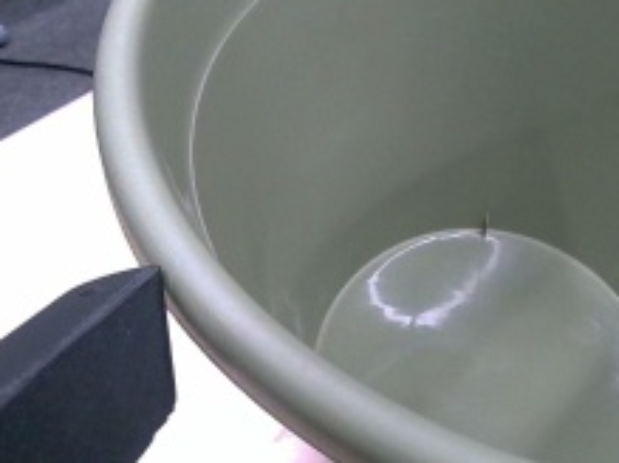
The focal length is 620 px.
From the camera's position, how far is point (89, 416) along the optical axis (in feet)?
0.231

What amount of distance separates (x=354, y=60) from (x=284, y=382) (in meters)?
0.135

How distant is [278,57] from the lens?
0.604 ft

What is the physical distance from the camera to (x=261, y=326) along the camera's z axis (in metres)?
0.091

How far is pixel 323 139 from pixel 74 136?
25.5 cm

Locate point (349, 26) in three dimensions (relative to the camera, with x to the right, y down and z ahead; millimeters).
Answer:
(13, -64, 193)

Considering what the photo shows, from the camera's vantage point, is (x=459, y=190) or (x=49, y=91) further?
(x=49, y=91)

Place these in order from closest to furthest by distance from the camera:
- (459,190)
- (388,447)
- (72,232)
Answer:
(388,447) < (459,190) < (72,232)

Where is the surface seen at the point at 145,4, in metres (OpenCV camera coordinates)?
(-0.034, -0.048, 0.139)

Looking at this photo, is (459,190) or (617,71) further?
(459,190)

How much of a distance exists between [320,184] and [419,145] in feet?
0.127

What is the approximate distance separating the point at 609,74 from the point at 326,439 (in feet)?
0.554

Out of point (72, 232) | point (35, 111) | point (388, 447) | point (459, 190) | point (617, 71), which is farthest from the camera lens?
point (35, 111)

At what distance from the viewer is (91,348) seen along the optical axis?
7.1 cm

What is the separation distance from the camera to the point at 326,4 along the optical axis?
0.618 ft

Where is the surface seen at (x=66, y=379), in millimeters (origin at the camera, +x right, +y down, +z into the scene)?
(-24, 15, 67)

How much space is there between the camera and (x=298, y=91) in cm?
19.0

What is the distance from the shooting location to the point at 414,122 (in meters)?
0.209

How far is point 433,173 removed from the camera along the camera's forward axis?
0.712 feet

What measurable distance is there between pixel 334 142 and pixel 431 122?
36mm

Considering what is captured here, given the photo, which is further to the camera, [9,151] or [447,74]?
[9,151]

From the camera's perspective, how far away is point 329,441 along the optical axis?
0.082m

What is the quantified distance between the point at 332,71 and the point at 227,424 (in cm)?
17.0
